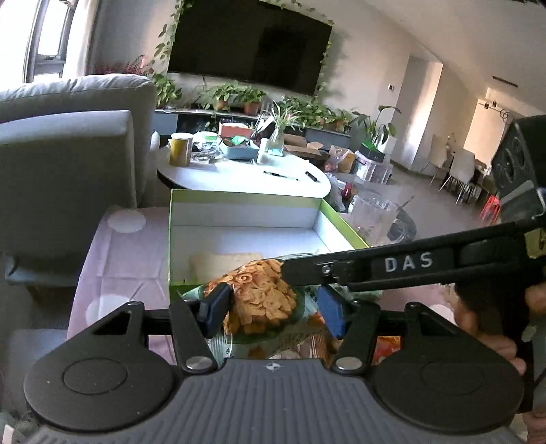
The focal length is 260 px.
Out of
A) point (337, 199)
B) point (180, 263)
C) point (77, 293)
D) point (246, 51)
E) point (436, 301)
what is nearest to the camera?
point (77, 293)

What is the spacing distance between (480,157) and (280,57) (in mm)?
4336

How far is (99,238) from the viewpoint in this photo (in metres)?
0.325

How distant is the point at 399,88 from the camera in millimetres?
2921

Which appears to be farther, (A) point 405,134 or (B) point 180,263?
(A) point 405,134

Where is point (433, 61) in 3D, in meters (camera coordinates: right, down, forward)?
(2.660, -2.762, 2.917)

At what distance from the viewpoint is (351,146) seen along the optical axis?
291.8 centimetres

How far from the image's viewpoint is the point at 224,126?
1213 mm

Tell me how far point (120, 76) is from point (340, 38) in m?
2.848

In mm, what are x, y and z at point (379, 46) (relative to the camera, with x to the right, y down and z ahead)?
(1364, -2337, 2450)

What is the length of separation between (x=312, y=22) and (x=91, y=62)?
217.7 cm

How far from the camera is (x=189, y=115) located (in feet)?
6.805

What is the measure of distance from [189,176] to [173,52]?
1827 millimetres

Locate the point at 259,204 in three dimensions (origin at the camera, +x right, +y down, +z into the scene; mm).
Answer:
(-23, -42, 433)

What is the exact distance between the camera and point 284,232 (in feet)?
1.517

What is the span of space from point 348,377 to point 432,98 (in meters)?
4.597

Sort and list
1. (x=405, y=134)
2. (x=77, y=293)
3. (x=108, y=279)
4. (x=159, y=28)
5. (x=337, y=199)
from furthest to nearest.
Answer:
(x=405, y=134) > (x=159, y=28) > (x=337, y=199) > (x=108, y=279) > (x=77, y=293)

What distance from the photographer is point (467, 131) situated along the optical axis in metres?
3.871

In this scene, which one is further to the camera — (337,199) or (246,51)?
(246,51)

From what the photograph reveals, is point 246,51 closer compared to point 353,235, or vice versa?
point 353,235

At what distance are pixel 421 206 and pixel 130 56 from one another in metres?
3.491

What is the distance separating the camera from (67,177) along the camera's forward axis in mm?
358

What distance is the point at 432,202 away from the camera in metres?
2.969
